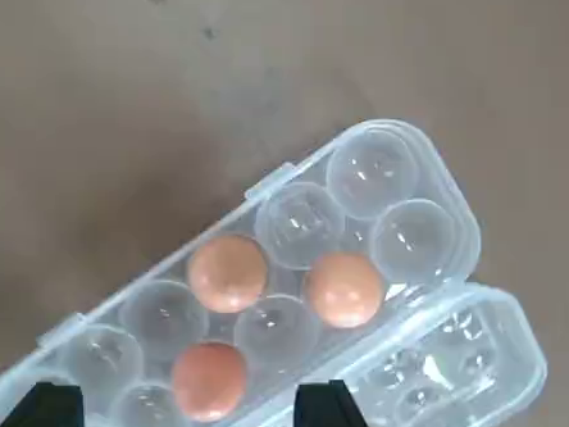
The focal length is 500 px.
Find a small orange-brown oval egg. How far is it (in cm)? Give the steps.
Pixel: (227, 269)
Edge pixels: (187, 273), (267, 273)
Size in the image = 267 − 187 = 80 px
Physical size ≈ 4.3 cm
Depth = focal length × physical size ÷ size in the image = 500 × 4.3 ÷ 80 = 26.9 cm
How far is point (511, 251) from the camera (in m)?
0.315
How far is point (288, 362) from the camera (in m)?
0.305
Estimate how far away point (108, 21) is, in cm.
27.1
